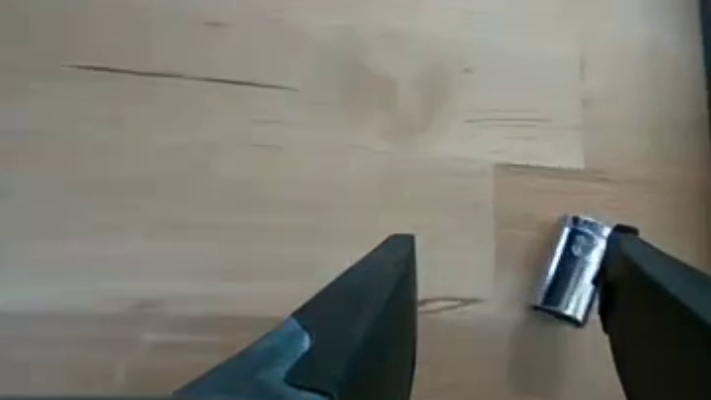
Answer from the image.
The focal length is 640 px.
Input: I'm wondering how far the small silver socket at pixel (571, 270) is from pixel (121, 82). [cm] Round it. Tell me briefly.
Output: About 13 cm, straight-line.
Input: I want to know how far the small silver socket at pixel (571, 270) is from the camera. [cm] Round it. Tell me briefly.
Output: Close to 17 cm.
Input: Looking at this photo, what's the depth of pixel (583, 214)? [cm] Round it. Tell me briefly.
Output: Looks like 18 cm.
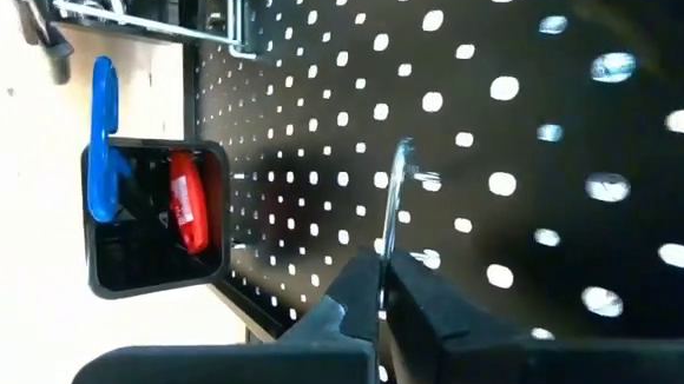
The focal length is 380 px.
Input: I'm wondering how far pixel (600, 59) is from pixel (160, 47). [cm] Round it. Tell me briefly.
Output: About 40 cm, straight-line.
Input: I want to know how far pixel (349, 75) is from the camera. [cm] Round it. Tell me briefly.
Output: Close to 16 cm.
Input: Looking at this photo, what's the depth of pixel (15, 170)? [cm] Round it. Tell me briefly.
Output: Looks like 32 cm.
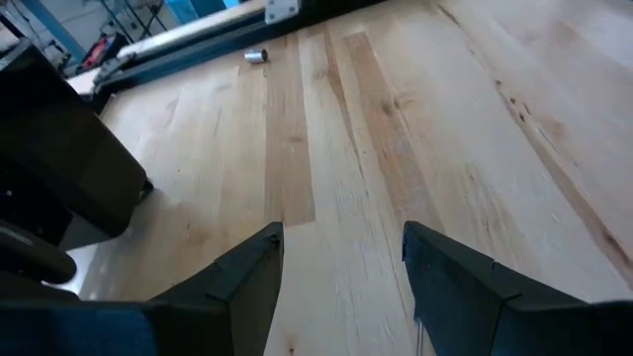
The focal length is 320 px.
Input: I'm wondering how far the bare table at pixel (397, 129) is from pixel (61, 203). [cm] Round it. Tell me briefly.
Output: About 27 cm, straight-line.
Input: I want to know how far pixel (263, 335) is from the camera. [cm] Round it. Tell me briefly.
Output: Close to 8 cm.
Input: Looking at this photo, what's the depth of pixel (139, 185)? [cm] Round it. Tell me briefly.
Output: Looks like 30 cm.
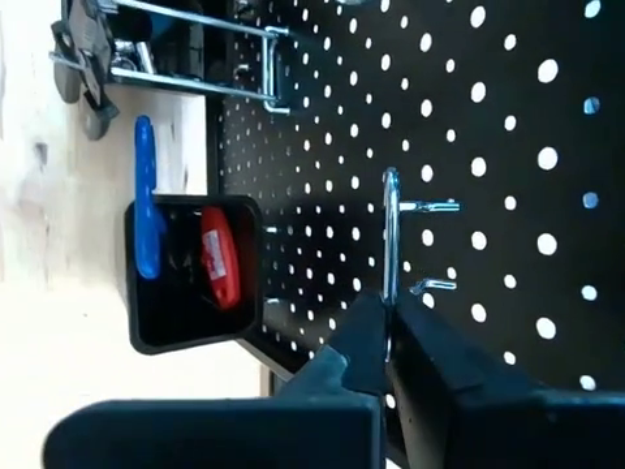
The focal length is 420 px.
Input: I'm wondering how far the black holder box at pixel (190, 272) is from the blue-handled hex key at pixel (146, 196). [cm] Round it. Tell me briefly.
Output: About 11 cm, straight-line.
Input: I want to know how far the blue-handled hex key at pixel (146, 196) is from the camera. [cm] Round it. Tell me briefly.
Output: Close to 24 cm.
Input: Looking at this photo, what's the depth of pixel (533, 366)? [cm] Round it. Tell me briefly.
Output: Looks like 13 cm.
